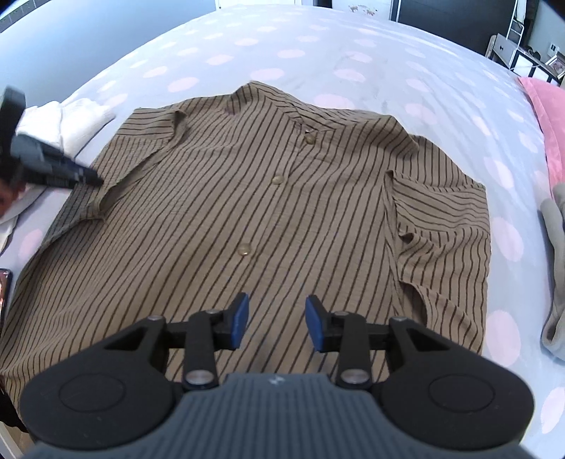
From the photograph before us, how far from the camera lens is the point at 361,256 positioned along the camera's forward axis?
0.25 metres

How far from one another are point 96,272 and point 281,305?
0.21 m

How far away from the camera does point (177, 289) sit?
0.779 ft

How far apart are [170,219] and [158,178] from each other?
74 millimetres

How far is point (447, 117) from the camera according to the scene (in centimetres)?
39.8

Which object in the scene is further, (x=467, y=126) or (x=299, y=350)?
(x=467, y=126)

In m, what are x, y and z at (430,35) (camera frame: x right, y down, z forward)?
(0.672, -0.877, 0.757)

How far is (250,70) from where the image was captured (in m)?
0.48

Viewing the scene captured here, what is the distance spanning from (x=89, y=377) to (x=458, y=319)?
0.889ft

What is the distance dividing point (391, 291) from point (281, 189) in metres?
0.16

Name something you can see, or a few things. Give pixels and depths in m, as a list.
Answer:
- striped brown shirt (268,219): 0.275 m
- polka-dot bed (283,39): 0.601 m

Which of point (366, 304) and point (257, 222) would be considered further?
point (257, 222)

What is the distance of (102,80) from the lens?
0.58 meters

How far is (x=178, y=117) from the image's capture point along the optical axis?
366 mm

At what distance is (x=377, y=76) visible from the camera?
47.5cm

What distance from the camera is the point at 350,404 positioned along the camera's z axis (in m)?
0.04

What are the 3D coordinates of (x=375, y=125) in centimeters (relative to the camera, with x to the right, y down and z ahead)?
(12.7, -14.2, 30.4)

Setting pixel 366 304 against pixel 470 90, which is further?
pixel 470 90
